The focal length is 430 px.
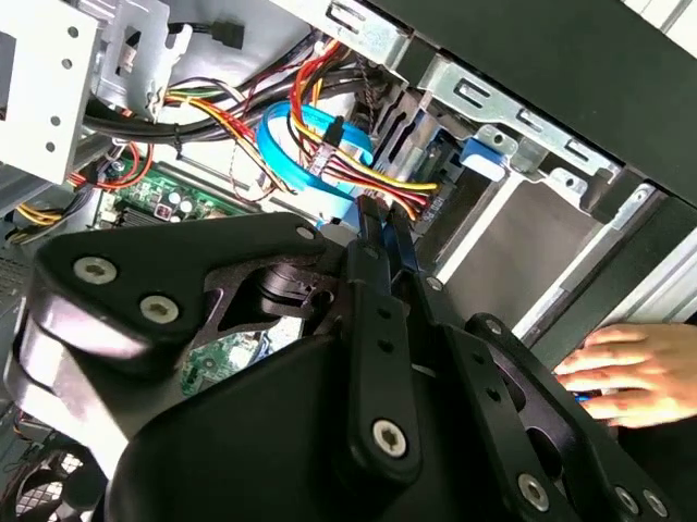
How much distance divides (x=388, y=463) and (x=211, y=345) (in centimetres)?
35.2

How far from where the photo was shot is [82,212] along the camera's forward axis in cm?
32.0

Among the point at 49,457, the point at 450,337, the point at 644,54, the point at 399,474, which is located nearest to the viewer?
the point at 399,474

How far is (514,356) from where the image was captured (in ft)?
0.369

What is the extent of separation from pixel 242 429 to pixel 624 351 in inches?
17.06

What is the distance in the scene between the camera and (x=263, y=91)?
0.780ft

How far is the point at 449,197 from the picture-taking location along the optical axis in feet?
0.571

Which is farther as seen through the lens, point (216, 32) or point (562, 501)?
point (216, 32)

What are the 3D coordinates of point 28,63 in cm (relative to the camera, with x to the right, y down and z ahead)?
(-10.2, -6.3, 13.7)

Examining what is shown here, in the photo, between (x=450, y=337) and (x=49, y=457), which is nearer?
(x=450, y=337)

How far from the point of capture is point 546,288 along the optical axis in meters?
0.187

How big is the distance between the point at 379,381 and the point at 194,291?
0.119 ft

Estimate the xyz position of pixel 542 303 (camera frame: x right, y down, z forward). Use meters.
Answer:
(0.085, 0.020, 0.187)

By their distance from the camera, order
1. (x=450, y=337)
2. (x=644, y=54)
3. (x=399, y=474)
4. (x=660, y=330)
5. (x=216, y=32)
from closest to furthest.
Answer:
(x=399, y=474)
(x=450, y=337)
(x=644, y=54)
(x=216, y=32)
(x=660, y=330)

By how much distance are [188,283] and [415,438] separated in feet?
0.155

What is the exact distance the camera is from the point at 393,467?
0.060 metres

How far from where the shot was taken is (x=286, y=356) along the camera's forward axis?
0.266 ft

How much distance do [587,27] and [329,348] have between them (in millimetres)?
124

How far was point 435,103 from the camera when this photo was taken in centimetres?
18.6

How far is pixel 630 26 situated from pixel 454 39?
53mm

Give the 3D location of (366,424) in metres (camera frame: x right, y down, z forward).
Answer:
(0.003, 0.025, 0.064)

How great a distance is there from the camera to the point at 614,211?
0.538 ft

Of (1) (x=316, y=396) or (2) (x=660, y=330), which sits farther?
(2) (x=660, y=330)
